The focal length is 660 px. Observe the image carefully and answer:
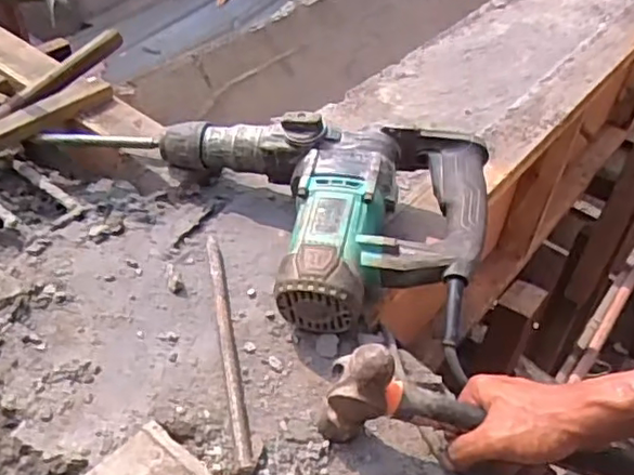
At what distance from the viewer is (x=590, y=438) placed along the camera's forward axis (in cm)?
48.6

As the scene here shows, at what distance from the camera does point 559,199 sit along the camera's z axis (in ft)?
4.291

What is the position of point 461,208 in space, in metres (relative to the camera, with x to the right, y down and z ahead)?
(0.138, -0.028, 0.634)

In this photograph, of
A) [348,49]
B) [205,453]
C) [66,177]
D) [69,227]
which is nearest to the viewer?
[205,453]

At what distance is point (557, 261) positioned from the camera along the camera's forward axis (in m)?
2.523

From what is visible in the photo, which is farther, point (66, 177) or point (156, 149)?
point (66, 177)

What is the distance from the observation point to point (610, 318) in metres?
2.588

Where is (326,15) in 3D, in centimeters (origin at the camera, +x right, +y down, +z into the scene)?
(2.0, -47.1, 137.9)

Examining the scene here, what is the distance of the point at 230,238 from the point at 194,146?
0.112 m

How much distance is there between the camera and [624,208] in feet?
5.074

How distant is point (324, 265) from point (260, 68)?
0.680m

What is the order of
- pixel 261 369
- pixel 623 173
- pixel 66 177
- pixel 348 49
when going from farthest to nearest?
pixel 623 173, pixel 348 49, pixel 66 177, pixel 261 369

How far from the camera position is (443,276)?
60.7 cm

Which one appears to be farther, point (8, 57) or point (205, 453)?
point (8, 57)

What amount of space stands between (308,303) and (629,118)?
1224 millimetres

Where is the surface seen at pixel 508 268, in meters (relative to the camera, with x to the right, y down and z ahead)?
(0.349, 0.057, 1.210)

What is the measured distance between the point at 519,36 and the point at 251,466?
0.868 meters

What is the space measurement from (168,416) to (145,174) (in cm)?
32.3

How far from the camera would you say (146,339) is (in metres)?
0.615

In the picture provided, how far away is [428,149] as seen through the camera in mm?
690

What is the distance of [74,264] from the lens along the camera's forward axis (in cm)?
66.9

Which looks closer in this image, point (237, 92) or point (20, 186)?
point (20, 186)

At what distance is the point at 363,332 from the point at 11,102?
527 mm
